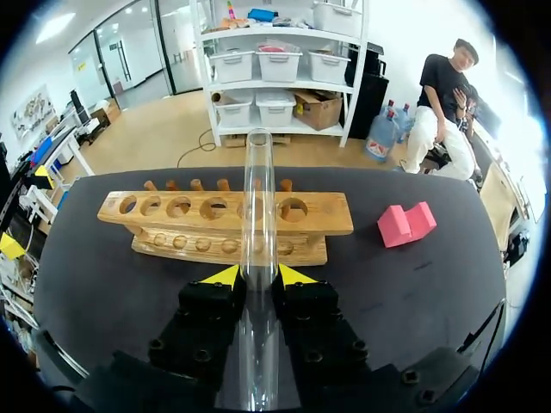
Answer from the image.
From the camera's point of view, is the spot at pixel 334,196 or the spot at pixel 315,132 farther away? spot at pixel 315,132
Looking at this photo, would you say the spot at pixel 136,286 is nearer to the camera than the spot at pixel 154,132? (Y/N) Y
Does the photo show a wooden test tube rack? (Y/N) Y
